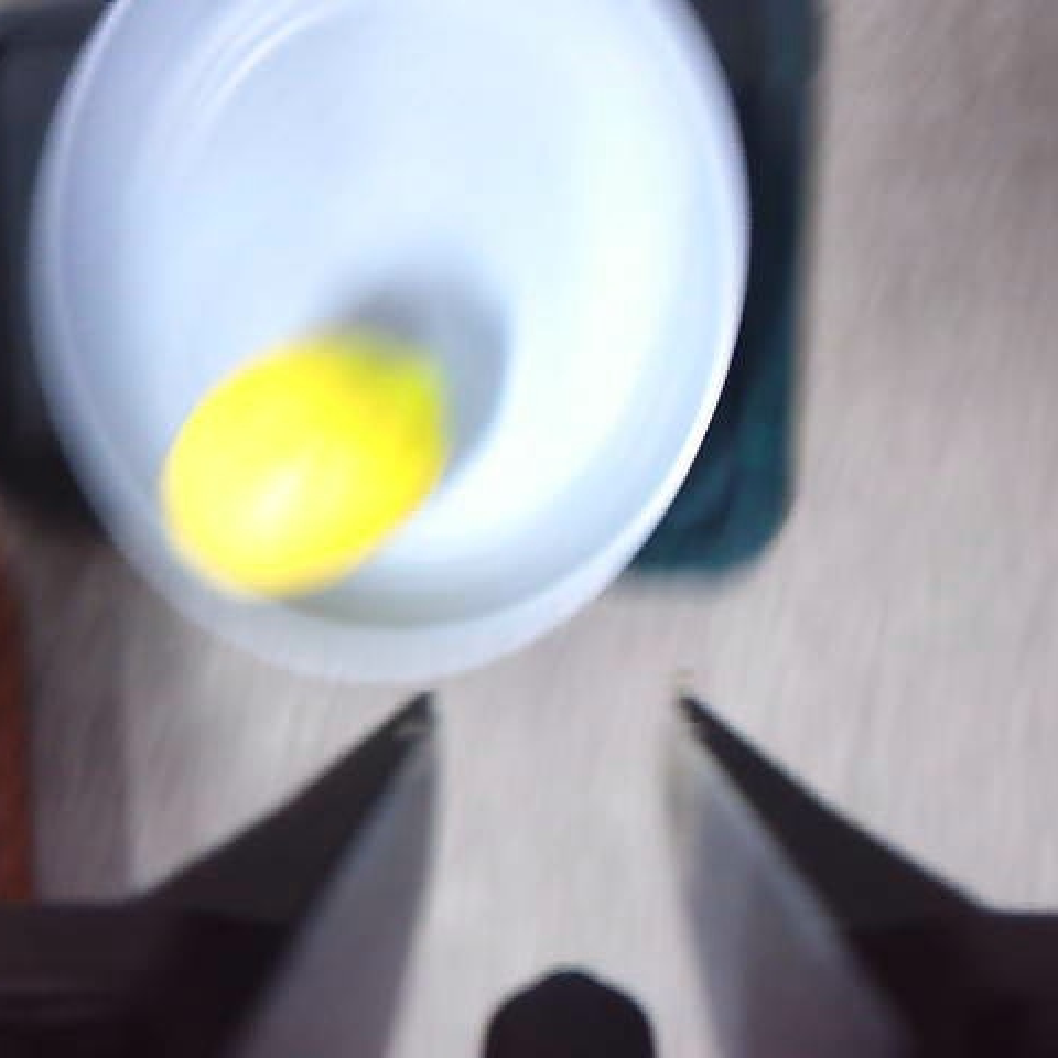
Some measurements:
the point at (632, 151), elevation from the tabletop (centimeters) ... 1.7
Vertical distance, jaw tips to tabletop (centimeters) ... 13.7
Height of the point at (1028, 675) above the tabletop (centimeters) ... 0.0
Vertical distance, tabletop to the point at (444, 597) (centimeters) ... 2.2
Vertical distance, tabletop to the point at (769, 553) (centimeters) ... 0.0
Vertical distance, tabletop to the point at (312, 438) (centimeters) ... 5.9
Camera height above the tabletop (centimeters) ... 24.7
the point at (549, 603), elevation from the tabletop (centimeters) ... 3.0
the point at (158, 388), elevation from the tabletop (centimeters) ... 1.8
